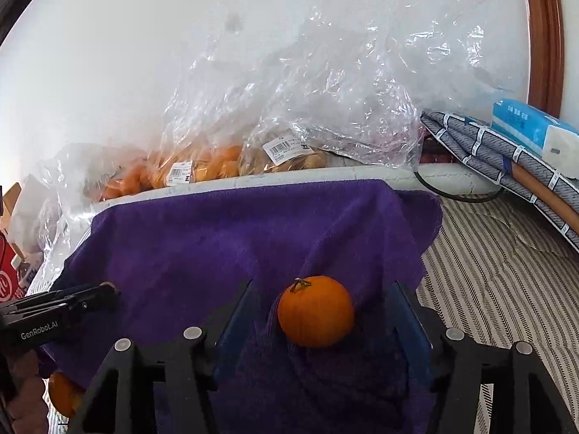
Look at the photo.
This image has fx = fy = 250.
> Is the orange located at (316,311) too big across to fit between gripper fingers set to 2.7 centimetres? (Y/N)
Y
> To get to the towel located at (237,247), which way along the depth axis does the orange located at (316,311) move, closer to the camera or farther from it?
farther
